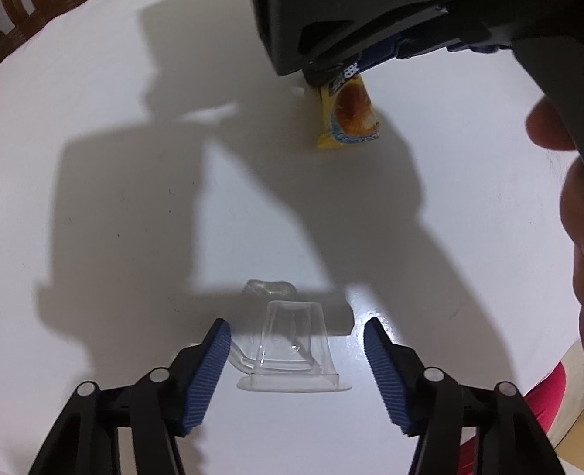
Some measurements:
- camera depth of the point at (326, 87) (inches): 5
- viewer distance to the point at (276, 84) (inches): 5
- camera range to the point at (496, 221) (inches): 6
- distance from camera to the point at (307, 342) (inches): 5
- viewer distance to the point at (274, 445) (inches): 5
